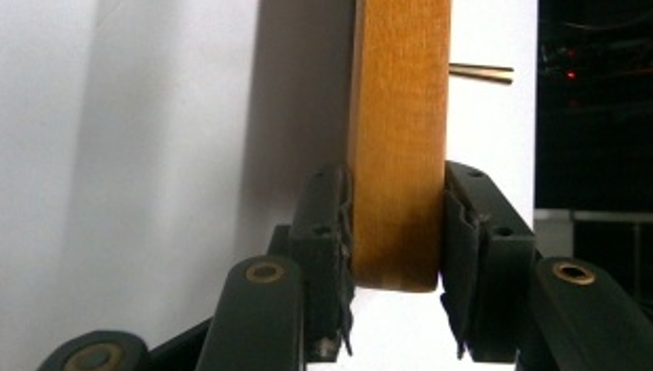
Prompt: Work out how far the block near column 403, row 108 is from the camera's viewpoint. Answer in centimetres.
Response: ~9.3cm.

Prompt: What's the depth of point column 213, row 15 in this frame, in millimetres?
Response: ~148mm.

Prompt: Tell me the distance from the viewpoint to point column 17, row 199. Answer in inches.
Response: ~4.2in.

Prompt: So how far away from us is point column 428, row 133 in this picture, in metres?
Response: ~0.093m.

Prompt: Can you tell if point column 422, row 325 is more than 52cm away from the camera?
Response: Nope.

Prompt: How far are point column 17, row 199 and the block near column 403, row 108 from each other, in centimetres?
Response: ~9.0cm.

